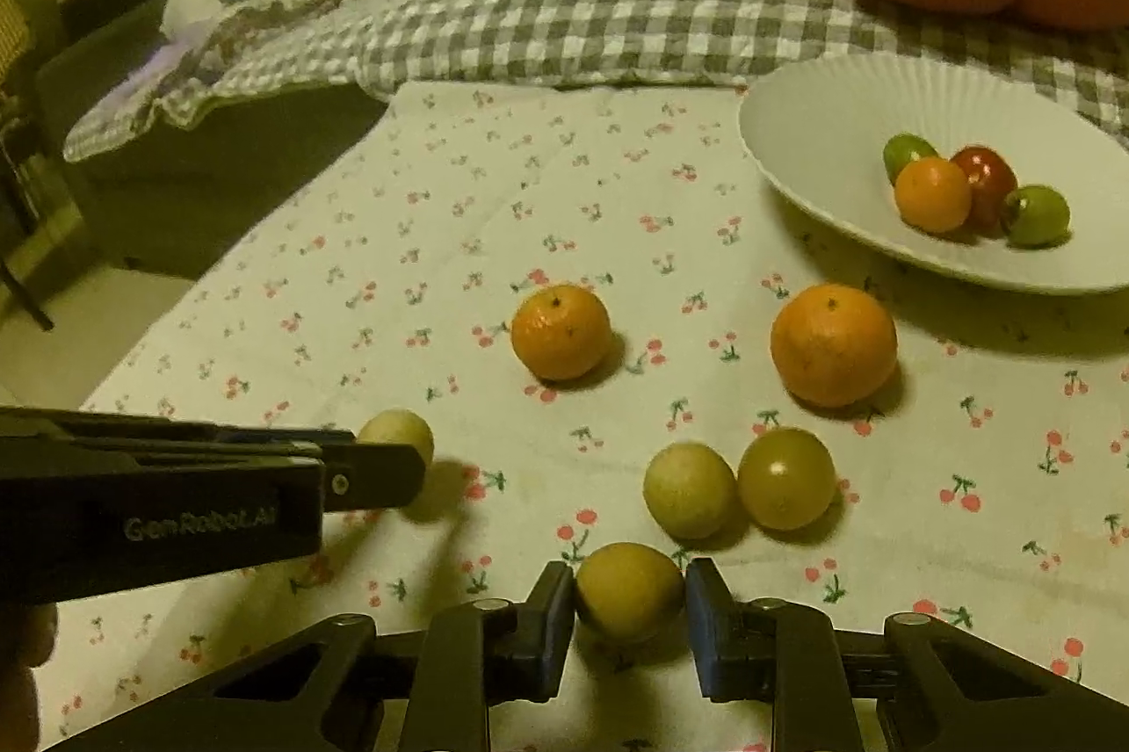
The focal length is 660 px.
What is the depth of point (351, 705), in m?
0.073
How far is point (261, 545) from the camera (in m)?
0.113
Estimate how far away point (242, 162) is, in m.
0.636
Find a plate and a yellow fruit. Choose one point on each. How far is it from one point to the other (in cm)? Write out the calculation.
Plate: at (817, 102), depth ~ 29.5 cm
Yellow fruit: at (629, 592), depth ~ 12.8 cm
Offset in the image plane ~ 21.6 cm
Depth offset = 29.5 - 12.8 = 16.7 cm
Total distance = sqrt(offset in the image plane**2 + depth offset**2) = sqrt(21.6**2 + 16.7**2) = 27.3 cm
